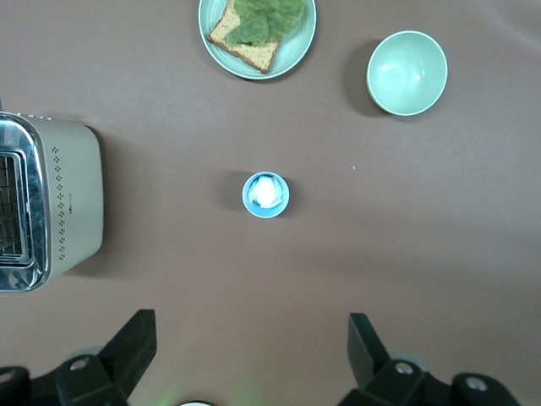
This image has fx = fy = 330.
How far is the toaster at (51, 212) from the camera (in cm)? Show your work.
True size ≈ 24.2 cm
Opposite edges: (51, 118), (51, 279)
Apparent size = 279 - 118 = 161 px
Depth = focal length * true size / apparent size = 330 * 24.2 / 161 = 49.6 cm
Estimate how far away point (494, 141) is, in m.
0.617
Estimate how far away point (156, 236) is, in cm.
63.4
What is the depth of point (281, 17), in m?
0.547
